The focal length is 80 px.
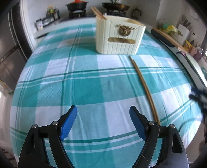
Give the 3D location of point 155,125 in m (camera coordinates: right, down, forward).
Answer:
(0.056, 0.042, 0.063)

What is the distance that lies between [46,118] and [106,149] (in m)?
0.146

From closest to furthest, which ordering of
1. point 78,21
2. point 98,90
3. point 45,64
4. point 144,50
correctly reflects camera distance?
point 98,90 < point 45,64 < point 144,50 < point 78,21

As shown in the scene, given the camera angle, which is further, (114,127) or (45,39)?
(45,39)

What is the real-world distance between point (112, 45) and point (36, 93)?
278 mm

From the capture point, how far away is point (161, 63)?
27.6cm

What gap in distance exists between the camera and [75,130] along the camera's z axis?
13.4cm

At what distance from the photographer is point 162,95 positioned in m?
0.188

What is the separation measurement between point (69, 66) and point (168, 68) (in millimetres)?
399

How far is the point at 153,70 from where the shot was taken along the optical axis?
24.1 cm

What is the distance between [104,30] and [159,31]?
61.8cm

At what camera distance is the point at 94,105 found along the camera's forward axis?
0.549 feet

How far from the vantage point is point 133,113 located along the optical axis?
9.7 cm

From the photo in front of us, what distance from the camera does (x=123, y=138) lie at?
0.130m

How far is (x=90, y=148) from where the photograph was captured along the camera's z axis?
0.116 m

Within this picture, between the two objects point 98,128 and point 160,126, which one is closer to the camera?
point 160,126

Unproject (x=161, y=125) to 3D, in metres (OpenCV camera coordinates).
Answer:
(0.146, 0.098, 0.140)
